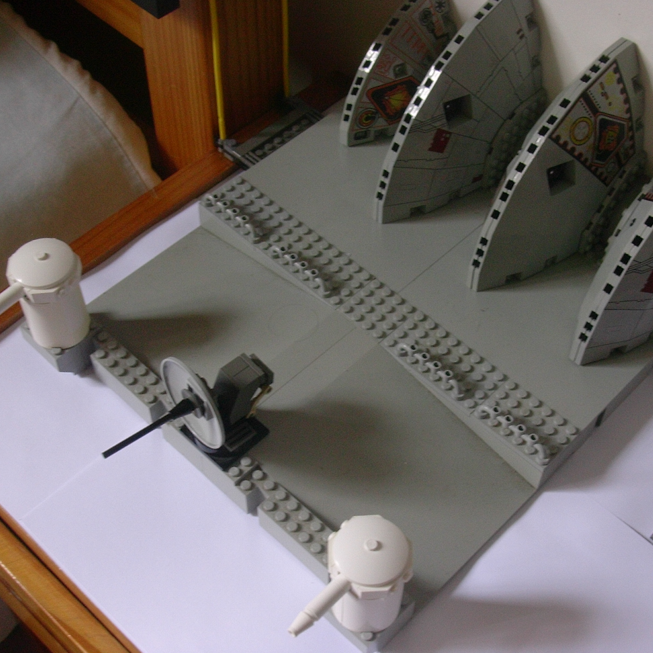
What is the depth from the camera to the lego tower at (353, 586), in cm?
48.9
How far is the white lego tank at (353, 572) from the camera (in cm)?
48.9
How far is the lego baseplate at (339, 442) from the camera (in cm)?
59.2
